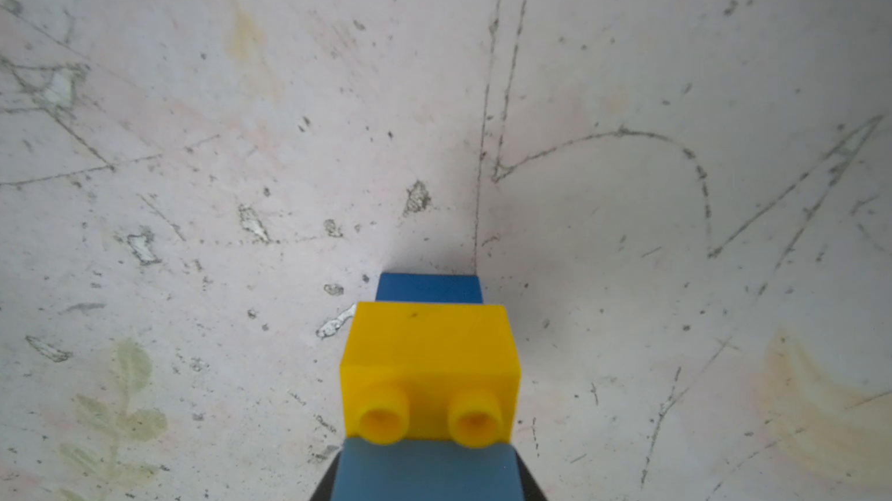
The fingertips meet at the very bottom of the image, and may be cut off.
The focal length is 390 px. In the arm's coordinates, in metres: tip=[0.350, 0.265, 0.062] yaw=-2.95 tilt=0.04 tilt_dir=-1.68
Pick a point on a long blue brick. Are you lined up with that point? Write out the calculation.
Long blue brick: at (427, 499)
Where the gripper would land: (420, 346)
Error right in the picture ≈ 0.000 m
Error up in the picture ≈ 0.023 m, ignoring height (the point only appears below the landing spot because of the viewpoint)
Picture right, in the arm's axes = (cos(yaw), sin(yaw)) = (cos(-2.95), sin(-2.95)) = (-0.982, -0.190)
Picture up, in the arm's axes = (-sin(yaw), cos(yaw)) = (0.190, -0.982)
Move = error right × picture right + error up × picture up = 0.000 × (-0.982, -0.190) + 0.023 × (0.190, -0.982) = (0.004, -0.023) m
Goal = tip + move = (0.350, 0.265) + (0.004, -0.023) = (0.354, 0.242) m
Distance to move = √(0.004² + (-0.023)²) = 0.023 m
Lined up (within 0.02 m)? 0.023 ≥ 0.02, so no
